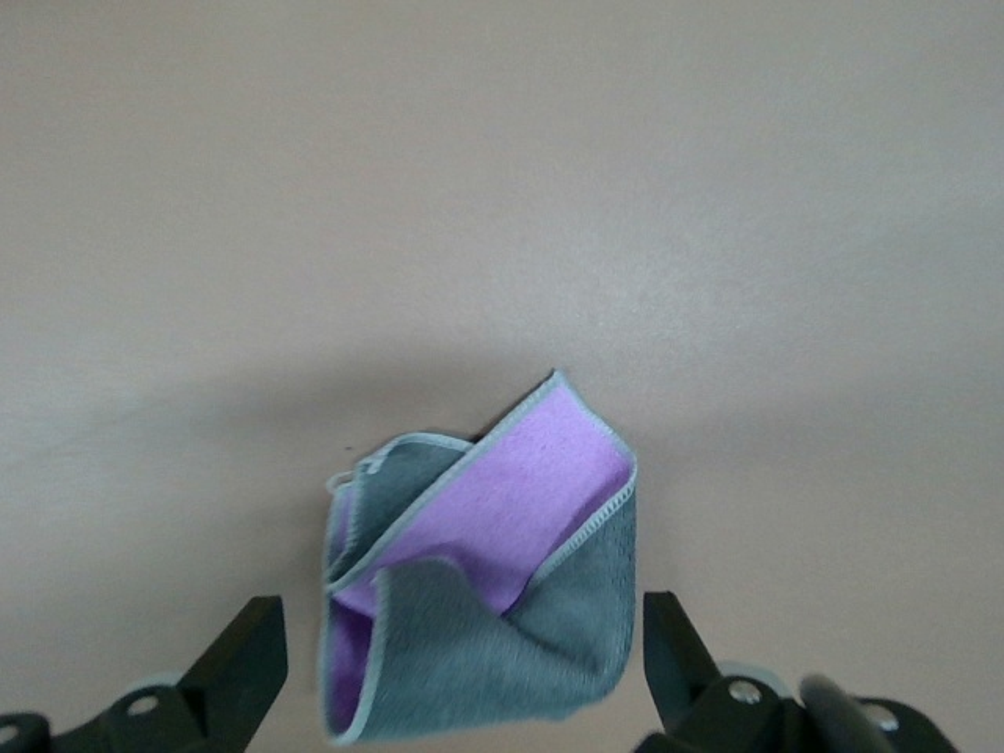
Input: For a two-finger grasp, how wide is the towel, in millimeters?
Output: 145 millimeters.
